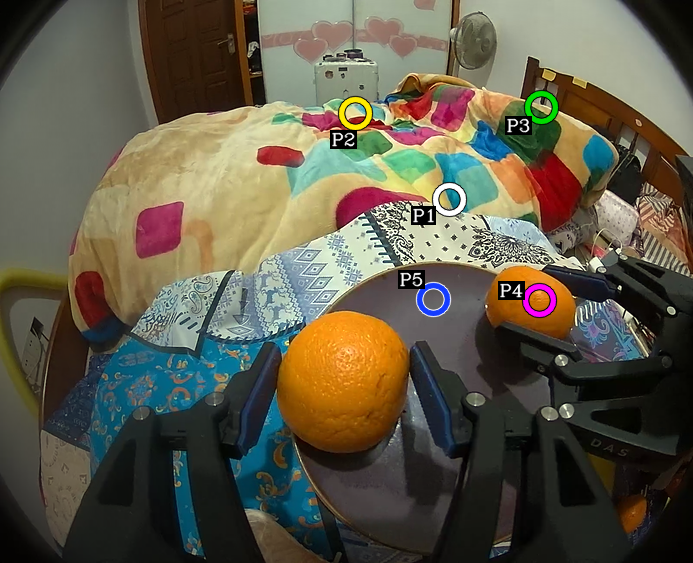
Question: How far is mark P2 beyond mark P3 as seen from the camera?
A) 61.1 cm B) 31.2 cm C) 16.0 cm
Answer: B)

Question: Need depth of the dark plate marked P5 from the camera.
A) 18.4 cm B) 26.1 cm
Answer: A)

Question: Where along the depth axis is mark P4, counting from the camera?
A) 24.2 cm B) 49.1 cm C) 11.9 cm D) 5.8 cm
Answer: C)

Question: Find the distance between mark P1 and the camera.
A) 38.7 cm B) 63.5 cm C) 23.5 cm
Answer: A)

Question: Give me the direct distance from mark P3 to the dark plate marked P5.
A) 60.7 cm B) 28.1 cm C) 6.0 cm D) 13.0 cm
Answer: A)

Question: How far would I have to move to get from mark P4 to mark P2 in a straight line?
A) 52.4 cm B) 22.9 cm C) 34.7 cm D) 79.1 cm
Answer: D)

